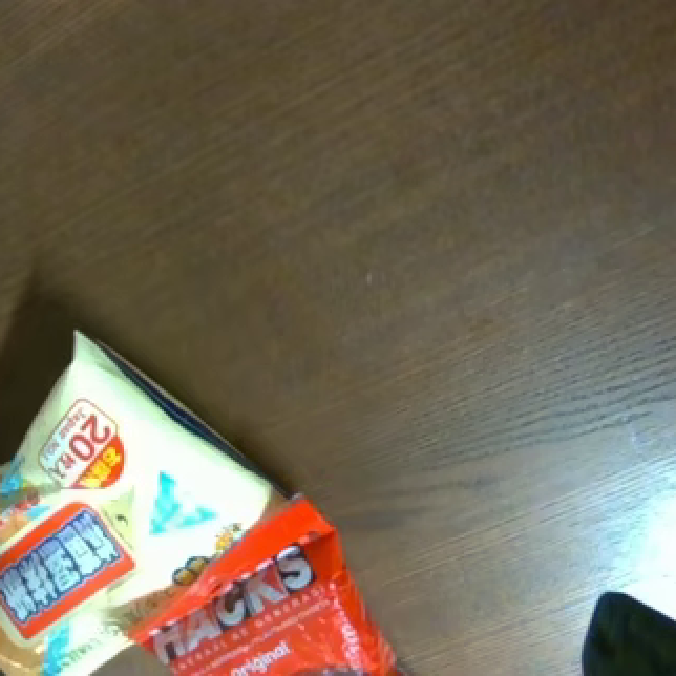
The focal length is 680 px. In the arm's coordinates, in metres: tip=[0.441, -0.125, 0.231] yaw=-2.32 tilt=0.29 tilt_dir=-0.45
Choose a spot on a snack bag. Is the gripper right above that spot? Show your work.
Snack bag: at (265, 637)
Going straight down, the gripper lands at: (302, 372)
Error right in the image ≈ -0.014 m
Error up in the image ≈ -0.118 m
Image right, in the arm's axes = (cos(yaw), sin(yaw)) = (cos(-2.32), sin(-2.32)) = (-0.681, -0.732)
Image up, in the arm's axes = (-sin(yaw), cos(yaw)) = (0.732, -0.681)
Move = error right · image right + error up · image up = -0.014 · (-0.681, -0.732) + (-0.118) · (0.732, -0.681) = (-0.077, 0.091) m
New position = tip + move = (0.441, -0.125) + (-0.077, 0.091) = (0.364, -0.034) m
Length of the move = √((-0.077)² + 0.091²) = 0.119 m
Lined up (within 0.02 m)? 0.119 ≥ 0.02, so no
